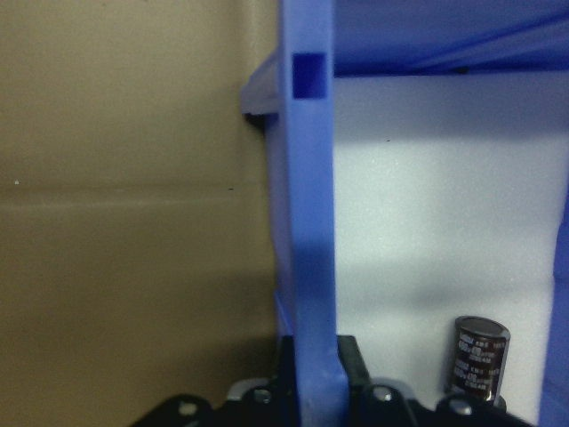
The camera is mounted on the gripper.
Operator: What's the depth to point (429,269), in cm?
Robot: Maybe 26.5 centimeters.
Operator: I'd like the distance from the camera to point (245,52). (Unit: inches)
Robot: The camera is 8.6 inches from point (245,52).
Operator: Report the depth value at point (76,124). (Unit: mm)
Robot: 212 millimeters, roughly.
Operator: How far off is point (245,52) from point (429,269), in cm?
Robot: My estimate is 17.4 centimeters.
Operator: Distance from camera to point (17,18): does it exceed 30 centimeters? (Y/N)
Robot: N
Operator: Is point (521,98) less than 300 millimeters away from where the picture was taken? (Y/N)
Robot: Y
